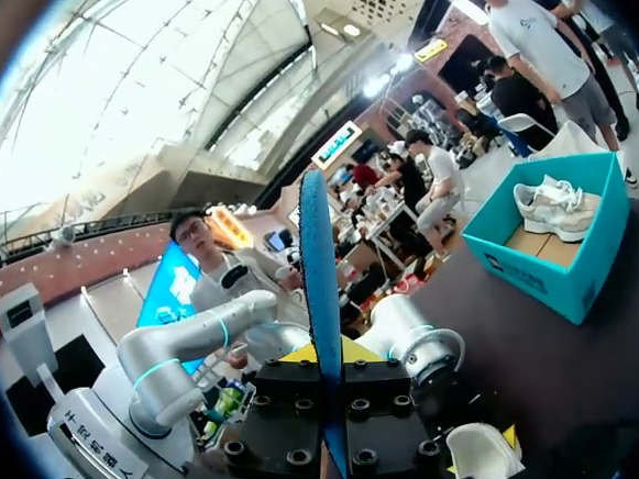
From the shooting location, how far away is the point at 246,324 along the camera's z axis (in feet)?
1.859

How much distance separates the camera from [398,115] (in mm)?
5669

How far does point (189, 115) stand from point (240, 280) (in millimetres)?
5070

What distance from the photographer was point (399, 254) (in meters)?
2.737

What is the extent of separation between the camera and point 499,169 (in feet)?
7.738

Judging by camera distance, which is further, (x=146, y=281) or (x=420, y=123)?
(x=420, y=123)

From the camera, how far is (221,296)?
3.234 ft

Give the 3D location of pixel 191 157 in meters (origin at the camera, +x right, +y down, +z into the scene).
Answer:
(-3.254, -2.108, 4.995)

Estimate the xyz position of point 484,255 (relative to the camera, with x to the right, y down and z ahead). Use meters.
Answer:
(0.395, 0.033, 0.454)

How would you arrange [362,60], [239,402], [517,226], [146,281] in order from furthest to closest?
[362,60], [146,281], [239,402], [517,226]

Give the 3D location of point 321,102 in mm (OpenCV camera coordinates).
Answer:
(8, -4080, 6039)

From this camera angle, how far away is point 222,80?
13.471 ft

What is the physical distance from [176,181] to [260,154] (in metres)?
2.853

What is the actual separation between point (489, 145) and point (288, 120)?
18.089 ft

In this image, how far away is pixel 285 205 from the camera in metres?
7.711

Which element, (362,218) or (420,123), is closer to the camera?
(362,218)

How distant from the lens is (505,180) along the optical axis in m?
0.476

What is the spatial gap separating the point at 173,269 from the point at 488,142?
4.851 metres

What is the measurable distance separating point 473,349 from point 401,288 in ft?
5.130

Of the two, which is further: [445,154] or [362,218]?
[362,218]

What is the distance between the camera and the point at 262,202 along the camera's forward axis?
7721 millimetres

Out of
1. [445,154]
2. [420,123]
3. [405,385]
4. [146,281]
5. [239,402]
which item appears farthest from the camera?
[420,123]

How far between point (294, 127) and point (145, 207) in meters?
4.768
